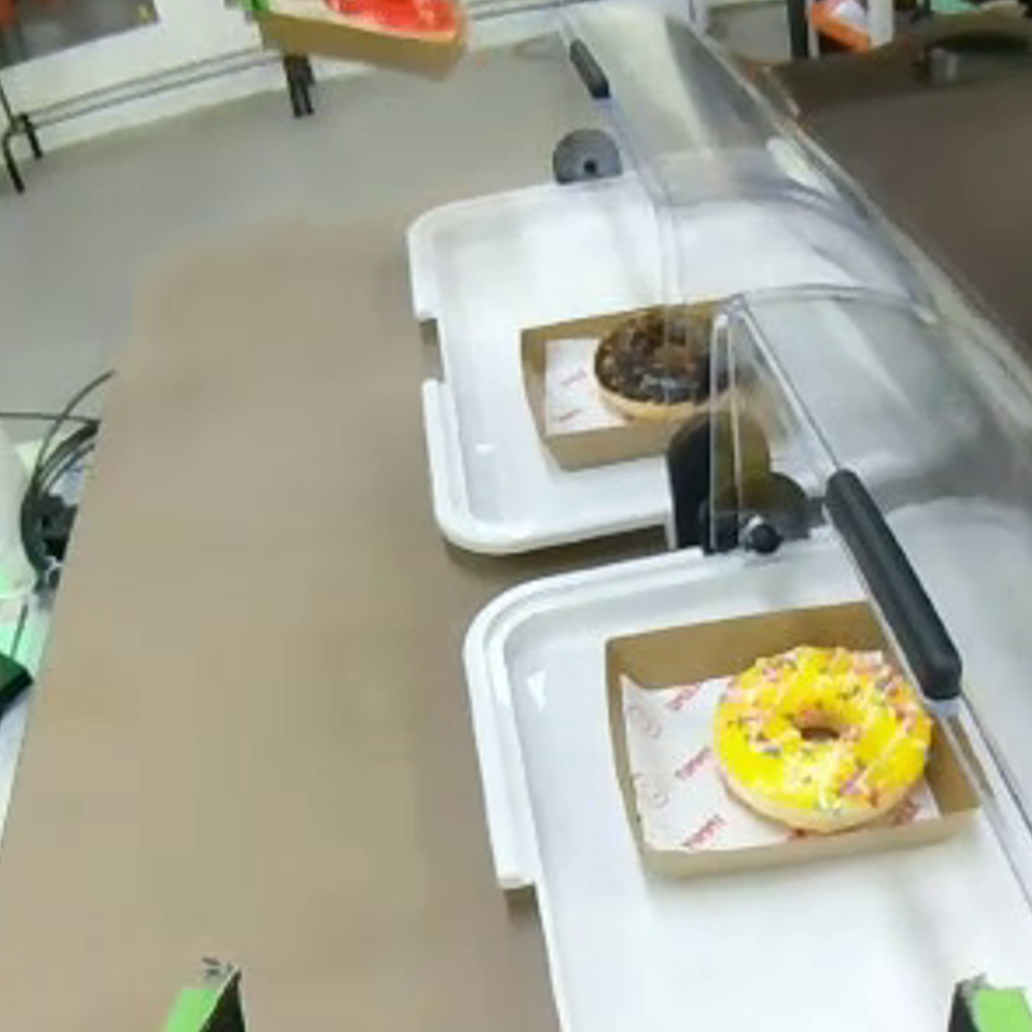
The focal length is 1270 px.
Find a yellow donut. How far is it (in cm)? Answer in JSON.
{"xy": [823, 729], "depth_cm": 53.9}
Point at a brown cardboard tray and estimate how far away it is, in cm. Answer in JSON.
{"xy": [697, 652], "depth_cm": 59.3}
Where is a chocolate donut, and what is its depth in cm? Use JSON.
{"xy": [652, 362], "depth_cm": 76.5}
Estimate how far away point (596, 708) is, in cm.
59.5
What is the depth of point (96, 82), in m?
3.85
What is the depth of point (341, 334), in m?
0.92
